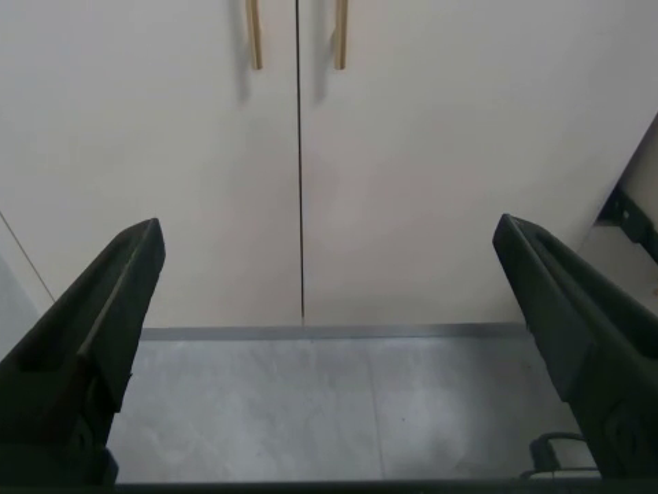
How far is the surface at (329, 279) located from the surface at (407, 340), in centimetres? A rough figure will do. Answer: 27 centimetres or so.
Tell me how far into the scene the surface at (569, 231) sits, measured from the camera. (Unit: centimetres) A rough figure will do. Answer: It's 63 centimetres away.
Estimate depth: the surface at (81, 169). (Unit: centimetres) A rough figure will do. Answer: Estimated at 52 centimetres.
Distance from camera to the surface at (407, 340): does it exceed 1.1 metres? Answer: No
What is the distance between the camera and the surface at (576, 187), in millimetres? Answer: The camera is 579 millimetres from the surface at (576, 187).
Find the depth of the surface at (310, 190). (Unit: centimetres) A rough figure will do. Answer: Its depth is about 56 centimetres.
